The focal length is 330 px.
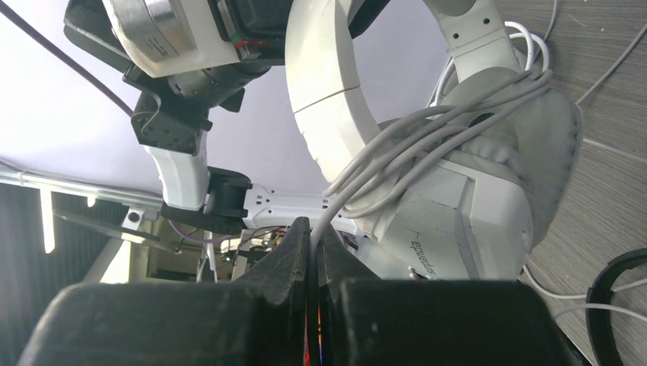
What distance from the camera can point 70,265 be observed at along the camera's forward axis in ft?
10.270

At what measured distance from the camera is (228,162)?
79.7cm

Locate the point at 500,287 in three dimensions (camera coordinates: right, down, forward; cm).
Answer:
(1.9, 1.0, 3.4)

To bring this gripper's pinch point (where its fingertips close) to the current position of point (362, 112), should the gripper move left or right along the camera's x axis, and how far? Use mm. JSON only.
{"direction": "right", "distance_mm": 21}

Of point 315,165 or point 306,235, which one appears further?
point 315,165

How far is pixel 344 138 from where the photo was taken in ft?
0.449

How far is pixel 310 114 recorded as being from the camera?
0.465ft

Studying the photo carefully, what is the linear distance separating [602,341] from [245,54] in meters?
0.388

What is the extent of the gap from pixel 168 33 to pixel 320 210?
0.383 metres

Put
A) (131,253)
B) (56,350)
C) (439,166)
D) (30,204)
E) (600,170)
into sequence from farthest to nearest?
1. (131,253)
2. (30,204)
3. (600,170)
4. (439,166)
5. (56,350)

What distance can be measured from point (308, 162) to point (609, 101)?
58.1 cm

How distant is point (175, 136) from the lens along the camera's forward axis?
31.2 cm

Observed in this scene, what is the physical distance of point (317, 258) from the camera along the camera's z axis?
0.361ft

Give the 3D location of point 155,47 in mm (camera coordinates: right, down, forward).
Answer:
(-72, -61, 144)

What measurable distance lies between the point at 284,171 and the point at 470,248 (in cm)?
70.2

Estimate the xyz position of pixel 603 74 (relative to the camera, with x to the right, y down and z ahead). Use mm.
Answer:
(312, -124, 359)

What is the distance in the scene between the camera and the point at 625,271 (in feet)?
0.993

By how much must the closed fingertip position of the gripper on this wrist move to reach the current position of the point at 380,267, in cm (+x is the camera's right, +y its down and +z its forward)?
(13.4, 15.4, 56.0)

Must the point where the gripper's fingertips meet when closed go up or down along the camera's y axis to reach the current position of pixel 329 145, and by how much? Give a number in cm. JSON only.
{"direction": "up", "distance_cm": 3.6}

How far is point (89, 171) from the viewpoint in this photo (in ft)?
2.507

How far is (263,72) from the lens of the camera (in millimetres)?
247

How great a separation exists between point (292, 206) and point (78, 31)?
336 mm

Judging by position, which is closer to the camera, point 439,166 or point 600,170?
point 439,166

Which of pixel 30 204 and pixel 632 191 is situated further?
pixel 30 204

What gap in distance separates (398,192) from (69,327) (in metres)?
0.128

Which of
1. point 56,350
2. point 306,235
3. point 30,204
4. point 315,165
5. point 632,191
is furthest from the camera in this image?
point 30,204

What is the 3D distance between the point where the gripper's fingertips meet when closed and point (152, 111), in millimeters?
212
